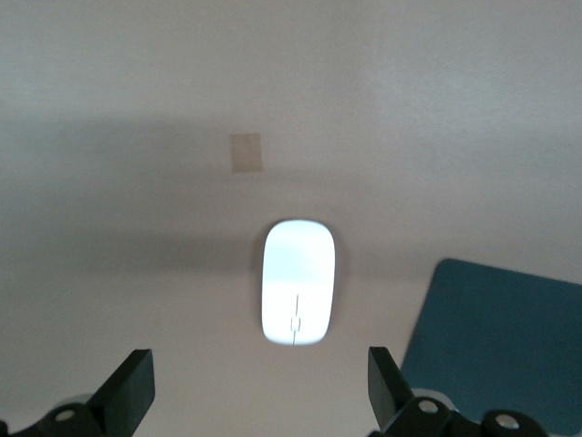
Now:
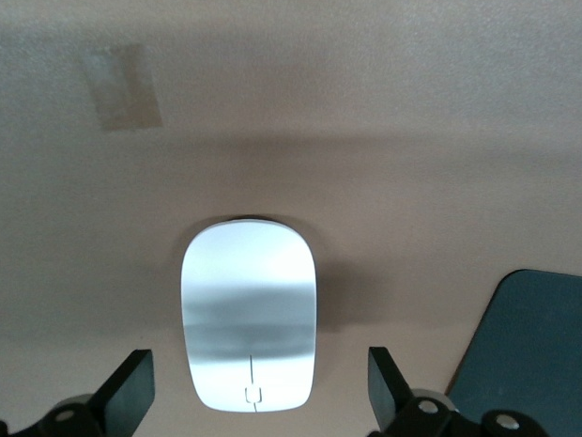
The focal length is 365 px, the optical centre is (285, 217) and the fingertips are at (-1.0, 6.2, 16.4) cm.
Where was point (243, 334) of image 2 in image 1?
[294, 281]
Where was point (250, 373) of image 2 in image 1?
[295, 306]
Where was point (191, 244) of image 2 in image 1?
[271, 231]
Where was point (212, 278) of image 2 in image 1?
[281, 249]
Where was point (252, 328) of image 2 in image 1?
[300, 279]
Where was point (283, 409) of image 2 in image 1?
[309, 343]
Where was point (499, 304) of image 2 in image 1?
[438, 281]
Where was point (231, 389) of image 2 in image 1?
[282, 319]
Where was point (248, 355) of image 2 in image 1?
[296, 294]
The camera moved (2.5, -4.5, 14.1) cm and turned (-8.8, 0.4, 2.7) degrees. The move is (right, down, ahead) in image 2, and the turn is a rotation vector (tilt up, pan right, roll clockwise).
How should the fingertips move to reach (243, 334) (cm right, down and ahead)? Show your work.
Same point in image 1: (294, 281)
Lens distortion: small
With the camera's turn undone = (294, 281) rotated by (8.8, -0.4, -2.7) degrees = (293, 224)
Shift in y = 224 - 334 = -110 px
Pixels from centre = 224 - 217 = 7 px
Depth = (focal length * move down - pixels from centre * move ahead) / shift = (365 * (-4.5) - 7 * 14.1) / (-110) = (-1642.5 - 98.7) / (-110) = -1741.2 / (-110) = 15.8 cm
Right of the camera = (x - centre x) * depth / focal length = (243 - 285) * 15.8 / 365 = -1.8 cm
Down from the camera = (y - centre y) * depth / focal length = (334 - 217) * 15.8 / 365 = 5.1 cm
From the fingertips = (right, down, depth) - fingertips = (-1.8, 5.1, 15.8) - (-1.0, 6.2, 16.4) = (-0.8, -1.1, -0.6) cm
Would closing now pinch that exact spot? maybe
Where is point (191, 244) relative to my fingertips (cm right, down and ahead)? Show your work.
Same point in image 1: (271, 231)
Lens distortion: small
With the camera's turn undone = (271, 231) rotated by (8.8, -0.4, -2.7) degrees = (268, 175)
Shift in x = 268 - 191 = 77 px
Pixels from centre = 268 - 285 = -17 px
Depth = (focal length * move right - pixels from centre * move ahead) / shift = (365 * 2.5 - (-17) * 14.1) / 77 = (912.5 - (-239.7)) / 77 = 1152.2 / 77 = 15.0 cm
Right of the camera = (x - centre x) * depth / focal length = (191 - 285) * 15.0 / 365 = -3.9 cm
Down from the camera = (y - centre y) * depth / focal length = (244 - 217) * 15.0 / 365 = 1.1 cm
From the fingertips = (right, down, depth) - fingertips = (-3.9, 1.1, 15.0) - (-1.0, 6.2, 16.4) = (-2.9, -5.1, -1.4) cm
Would closing now pinch that exact spot? no
